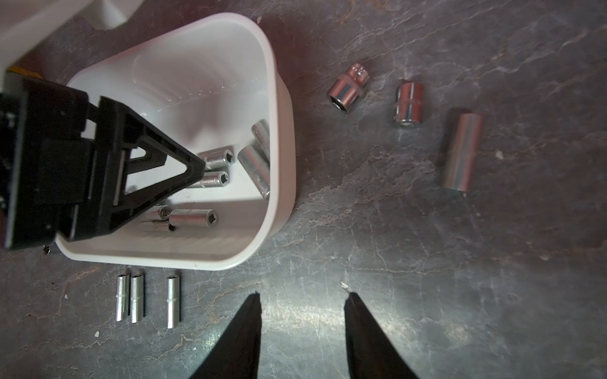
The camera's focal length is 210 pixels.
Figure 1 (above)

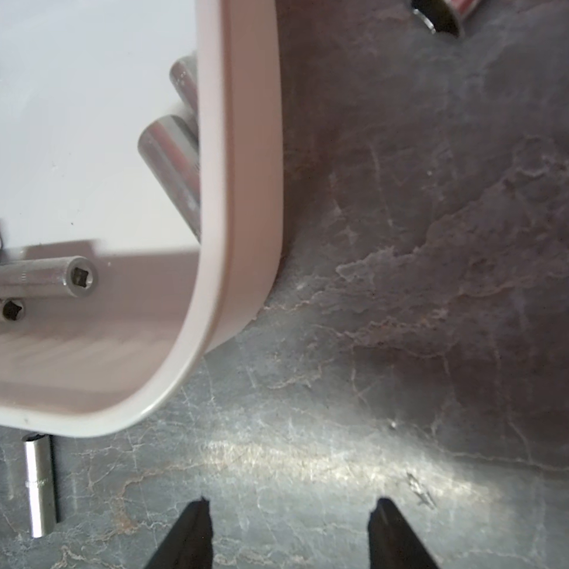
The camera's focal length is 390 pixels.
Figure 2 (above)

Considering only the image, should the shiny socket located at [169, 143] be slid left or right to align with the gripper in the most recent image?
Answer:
right
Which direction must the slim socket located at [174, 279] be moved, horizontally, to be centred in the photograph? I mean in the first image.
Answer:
right
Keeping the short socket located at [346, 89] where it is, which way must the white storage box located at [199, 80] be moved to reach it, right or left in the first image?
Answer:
right
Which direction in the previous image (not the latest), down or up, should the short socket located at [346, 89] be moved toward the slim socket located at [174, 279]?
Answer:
down
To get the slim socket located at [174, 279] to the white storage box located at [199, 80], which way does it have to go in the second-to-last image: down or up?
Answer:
up
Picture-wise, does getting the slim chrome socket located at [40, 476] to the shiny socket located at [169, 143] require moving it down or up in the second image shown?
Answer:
up
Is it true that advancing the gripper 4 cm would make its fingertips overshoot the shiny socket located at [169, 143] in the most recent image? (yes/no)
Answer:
no
